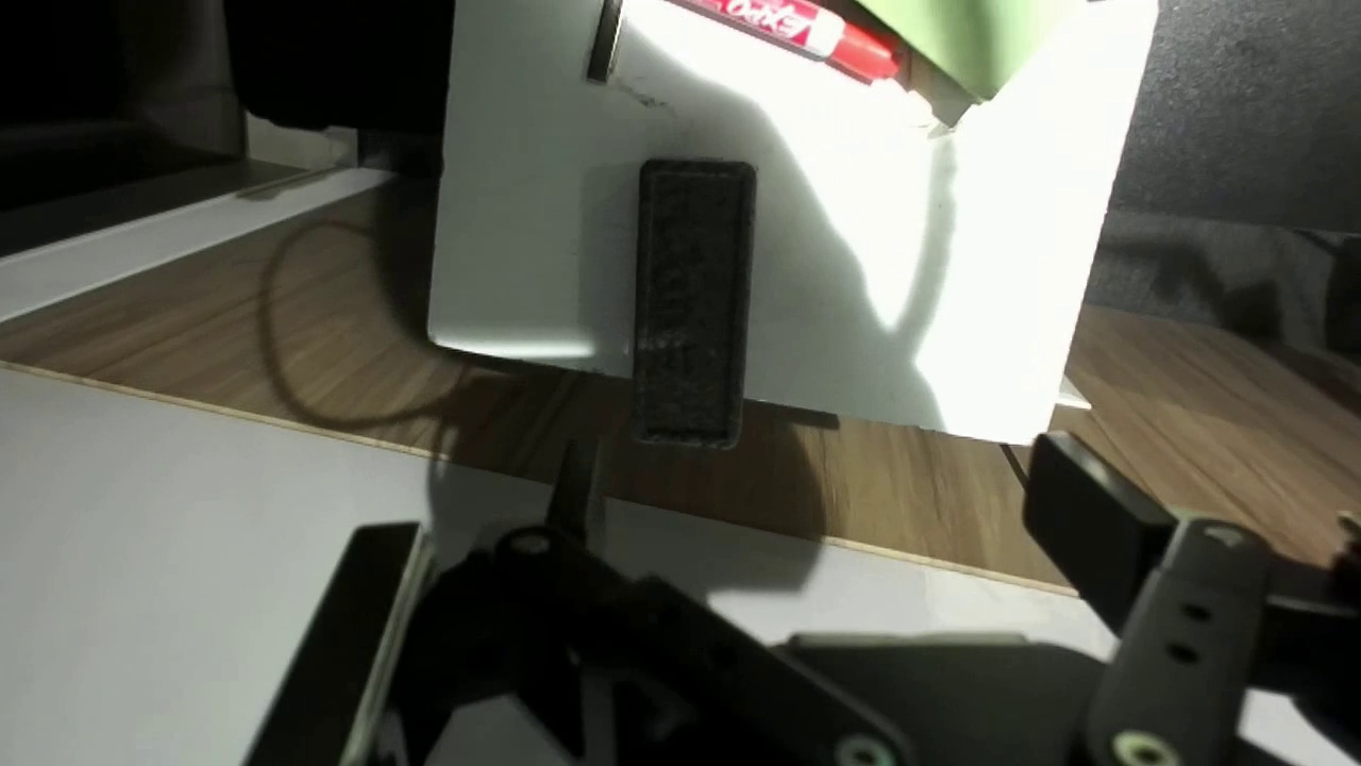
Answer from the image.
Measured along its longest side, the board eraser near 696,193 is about 5.0 inches.
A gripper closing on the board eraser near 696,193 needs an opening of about 2.0 inches.
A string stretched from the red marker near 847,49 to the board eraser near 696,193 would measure 3.5 inches.
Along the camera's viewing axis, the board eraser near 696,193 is 13.7 inches out.
